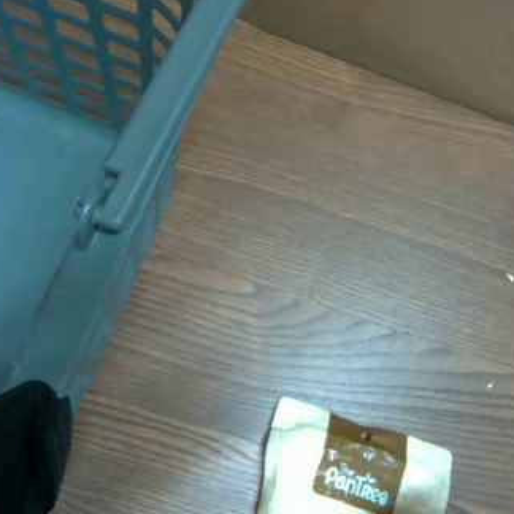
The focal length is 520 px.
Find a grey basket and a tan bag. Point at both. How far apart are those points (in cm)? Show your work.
Grey basket: pixel (7, 61), depth ≈ 39.5 cm
Tan bag: pixel (345, 467), depth ≈ 41.3 cm
Offset in the image plane ≈ 41.5 cm
Depth offset = 41.3 - 39.5 = 1.8 cm
Distance = √(offset in the image plane² + depth offset²) = √(41.5² + 1.8²) = 41.5 cm
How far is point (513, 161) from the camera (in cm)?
54.7
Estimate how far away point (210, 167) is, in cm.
47.6
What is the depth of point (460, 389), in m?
0.461
